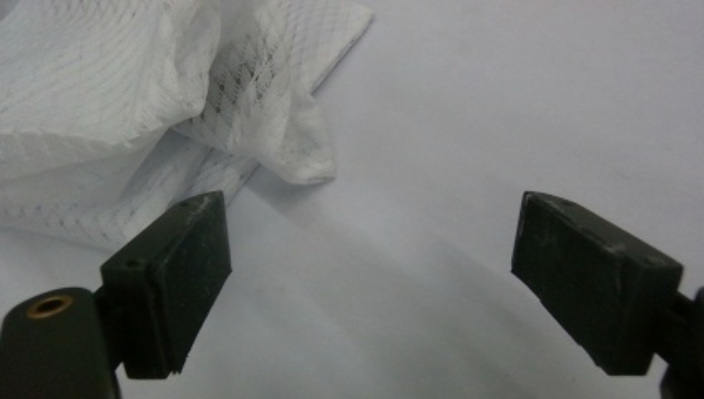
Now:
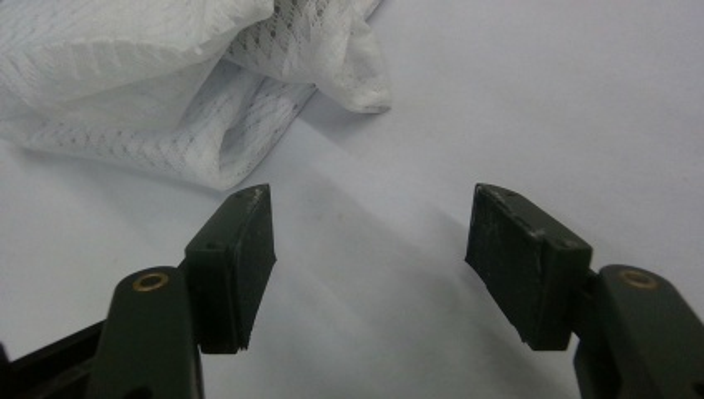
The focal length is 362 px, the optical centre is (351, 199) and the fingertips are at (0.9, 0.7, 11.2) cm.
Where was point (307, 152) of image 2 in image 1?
[253, 223]
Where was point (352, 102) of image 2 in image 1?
[295, 176]
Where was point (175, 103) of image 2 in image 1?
[116, 178]
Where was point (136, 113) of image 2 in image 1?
[73, 190]
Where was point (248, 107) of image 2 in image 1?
[195, 176]
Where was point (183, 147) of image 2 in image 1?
[122, 221]
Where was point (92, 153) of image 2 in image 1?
[25, 225]
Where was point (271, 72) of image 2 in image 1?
[217, 144]
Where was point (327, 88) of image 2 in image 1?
[269, 165]
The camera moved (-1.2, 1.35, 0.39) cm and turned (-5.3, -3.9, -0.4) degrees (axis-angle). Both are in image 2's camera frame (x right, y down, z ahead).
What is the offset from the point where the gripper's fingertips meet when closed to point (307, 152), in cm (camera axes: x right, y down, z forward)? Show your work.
Match in image 1: (253, 223)
Lens distortion: small
Without the rotation = (253, 223) rotated by (5.3, 3.9, 0.4) degrees = (279, 189)
Shift in y = 189 − 152 = 37 px
Pixels from centre = 189 − 199 = -10 px
Depth = (focal length × move down − pixels from centre × move ahead) / shift = (362 × 1.35 − (-10) × 0.39) / 37 = (488.7 − (-3.9)) / 37 = 492.6 / 37 = 13.3 cm
Right of the camera = (x − centre x) × depth / focal length = (307 − 351) × 13.3 / 362 = -1.6 cm
Down from the camera = (y − centre y) × depth / focal length = (152 − 199) × 13.3 / 362 = -1.7 cm
From the fingertips = (right, down, depth) − fingertips = (-1.6, -1.7, 13.3) − (0.9, 0.7, 11.2) = (-2.5, -2.4, 2.1) cm
If I closed now, would that point be between the fingertips? no
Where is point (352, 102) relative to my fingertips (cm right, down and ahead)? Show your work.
Match in image 1: (295, 176)
Lens distortion: small
Without the rotation = (295, 176) rotated by (5.3, 3.9, 0.4) degrees = (320, 142)
Shift in y = 142 − 102 = 40 px
Pixels from centre = 142 − 199 = -57 px
Depth = (focal length × move down − pixels from centre × move ahead) / shift = (362 × 1.35 − (-57) × 0.39) / 40 = (488.7 − (-22.23)) / 40 = 510.93 / 40 = 12.8 cm
Right of the camera = (x − centre x) × depth / focal length = (352 − 351) × 12.8 / 362 = 0.0 cm
Down from the camera = (y − centre y) × depth / focal length = (102 − 199) × 12.8 / 362 = -3.4 cm
From the fingertips = (right, down, depth) − fingertips = (0.0, -3.4, 12.8) − (0.9, 0.7, 11.2) = (-0.9, -4.1, 1.6) cm
If I closed now, would that point be between the fingertips? no
